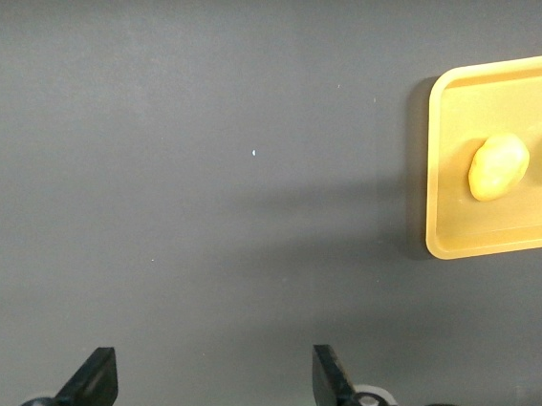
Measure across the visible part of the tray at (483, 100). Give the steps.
Actual size: about 26.5 cm
Opposite edges: (484, 64), (484, 254)
Size in pixels = 254 - 64 = 190 px
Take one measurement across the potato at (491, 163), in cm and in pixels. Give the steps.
Actual size: about 7.0 cm
Opposite edges: (477, 149), (515, 186)
Size in pixels = sqrt((515 - 477)^2 + (186 - 149)^2) = 53 px
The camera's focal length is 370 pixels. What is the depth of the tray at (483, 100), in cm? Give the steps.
Depth = focal length * actual size / size in pixels = 370 * 26.5 / 190 = 51.6 cm
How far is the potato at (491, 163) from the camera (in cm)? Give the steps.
Depth = focal length * actual size / size in pixels = 370 * 7.0 / 53 = 48.9 cm
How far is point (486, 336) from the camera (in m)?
0.618
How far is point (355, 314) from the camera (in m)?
0.598
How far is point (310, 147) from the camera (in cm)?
51.7
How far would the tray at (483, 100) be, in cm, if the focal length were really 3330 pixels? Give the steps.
Depth = focal length * actual size / size in pixels = 3330 * 26.5 / 190 = 464.4 cm
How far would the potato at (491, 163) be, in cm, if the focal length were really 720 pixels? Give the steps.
Depth = focal length * actual size / size in pixels = 720 * 7.0 / 53 = 95.1 cm
